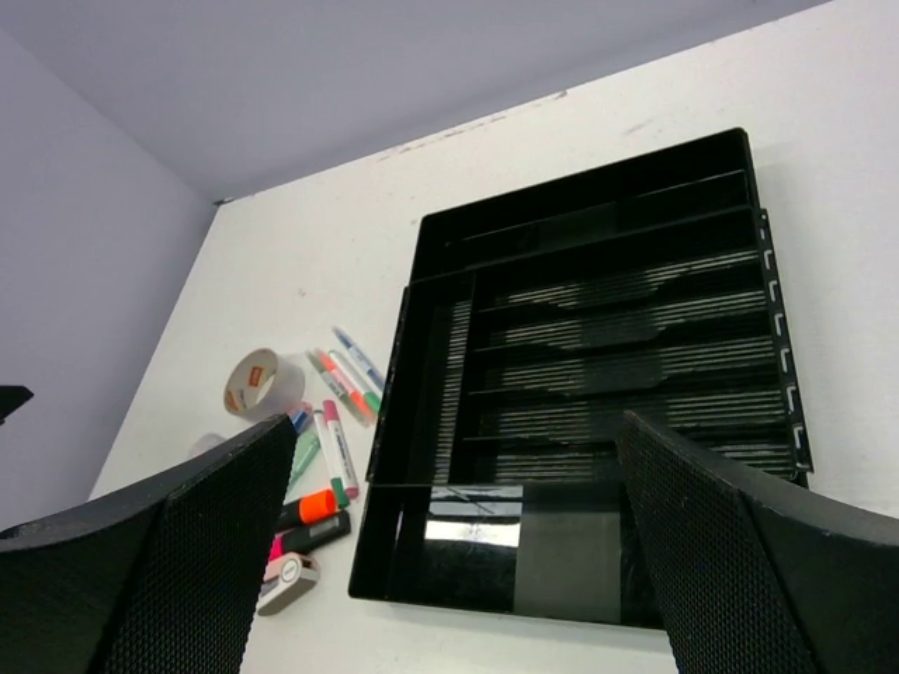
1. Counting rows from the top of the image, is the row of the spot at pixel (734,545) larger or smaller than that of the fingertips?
The row number is larger for the spot at pixel (734,545).
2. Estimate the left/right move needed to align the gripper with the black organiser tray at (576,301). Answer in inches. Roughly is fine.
Roughly 4 in right for the black organiser tray at (576,301).
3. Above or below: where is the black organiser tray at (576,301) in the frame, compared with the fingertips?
In the frame, the black organiser tray at (576,301) is above the fingertips.
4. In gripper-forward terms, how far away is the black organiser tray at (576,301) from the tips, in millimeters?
It's 273 mm.
